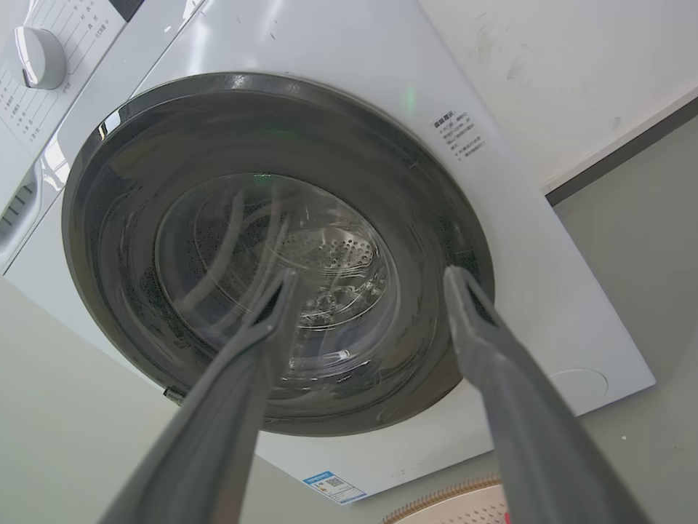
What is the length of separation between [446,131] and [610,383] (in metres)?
0.429

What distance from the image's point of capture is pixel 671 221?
25.57 inches

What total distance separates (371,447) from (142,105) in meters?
0.582

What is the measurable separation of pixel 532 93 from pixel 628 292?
491 millimetres

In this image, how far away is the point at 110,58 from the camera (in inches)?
14.79

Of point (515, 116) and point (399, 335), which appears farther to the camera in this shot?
point (515, 116)

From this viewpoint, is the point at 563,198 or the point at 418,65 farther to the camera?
the point at 563,198

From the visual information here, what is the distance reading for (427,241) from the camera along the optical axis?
1.180 feet

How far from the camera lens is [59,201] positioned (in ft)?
1.480

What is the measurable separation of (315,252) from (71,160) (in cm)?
30.3

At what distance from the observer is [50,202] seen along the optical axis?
1.488ft

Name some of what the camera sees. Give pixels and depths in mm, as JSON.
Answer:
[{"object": "washer", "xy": [558, 328], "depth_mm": 436}]

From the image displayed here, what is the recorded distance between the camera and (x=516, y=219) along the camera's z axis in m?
0.366

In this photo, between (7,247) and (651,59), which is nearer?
(7,247)

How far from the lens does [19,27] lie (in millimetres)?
383

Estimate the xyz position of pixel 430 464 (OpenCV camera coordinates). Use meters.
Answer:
(0.144, 0.356, 0.626)

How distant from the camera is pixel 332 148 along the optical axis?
32.7 cm

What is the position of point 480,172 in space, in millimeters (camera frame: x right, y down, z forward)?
(129, -89, 346)
